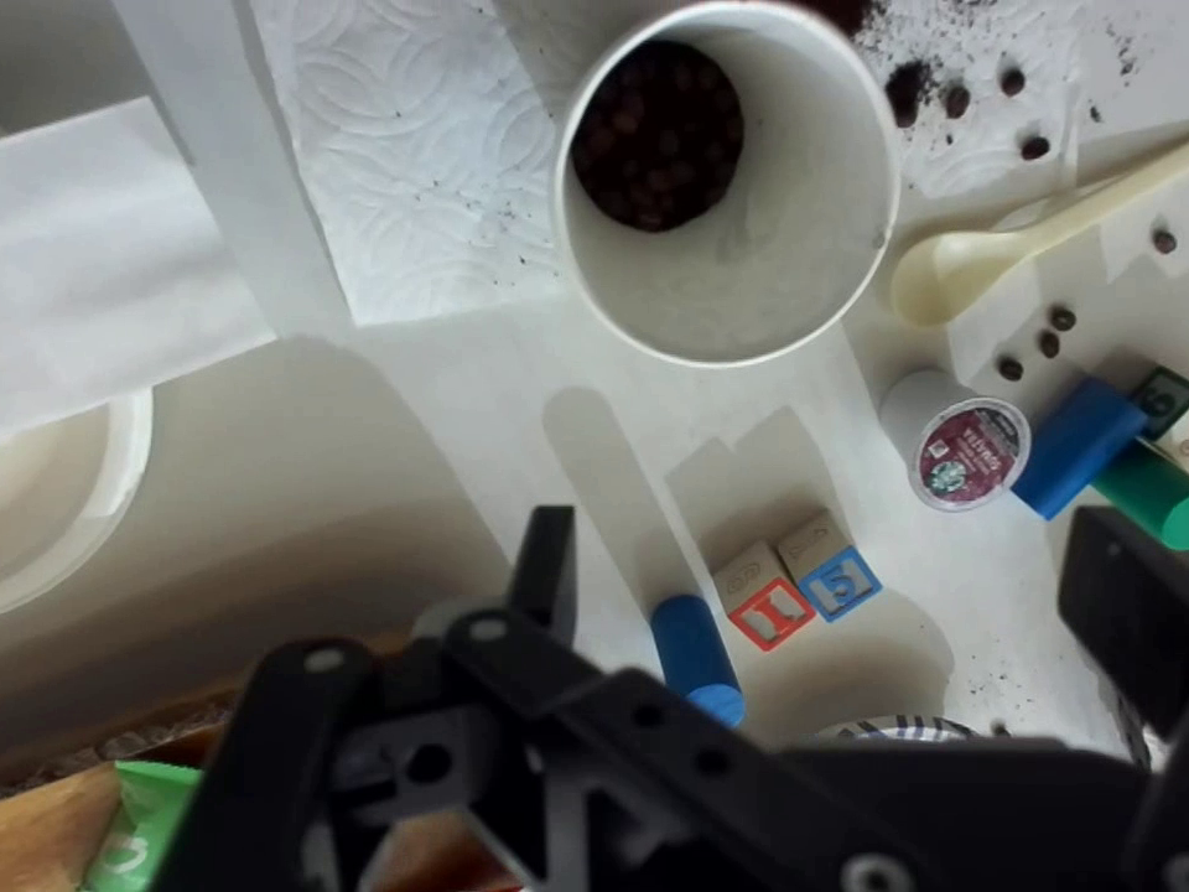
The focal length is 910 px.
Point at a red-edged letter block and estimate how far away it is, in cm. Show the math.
Position in the image: (770, 613)
Edge pixels: (735, 559), (787, 638)
Apparent size = √((787 − 735)² + (638 − 559)²) = 95 px
Real size ≈ 4.0 cm
Depth = focal length × real size / apparent size = 910 × 4.0 / 95 = 38.3 cm
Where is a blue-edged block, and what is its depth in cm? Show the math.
Position in the image: (841, 584)
Edge pixels: (799, 528), (853, 608)
Apparent size = √((853 − 799)² + (608 − 528)²) = 97 px
Real size ≈ 4.1 cm
Depth = focal length × real size / apparent size = 910 × 4.1 / 97 = 38.5 cm
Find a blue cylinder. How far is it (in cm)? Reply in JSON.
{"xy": [695, 646], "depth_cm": 38.4}
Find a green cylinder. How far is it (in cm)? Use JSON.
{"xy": [1161, 489], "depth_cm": 37.1}
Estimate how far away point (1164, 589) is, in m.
0.129
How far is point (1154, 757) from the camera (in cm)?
43.9
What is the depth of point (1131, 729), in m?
0.479
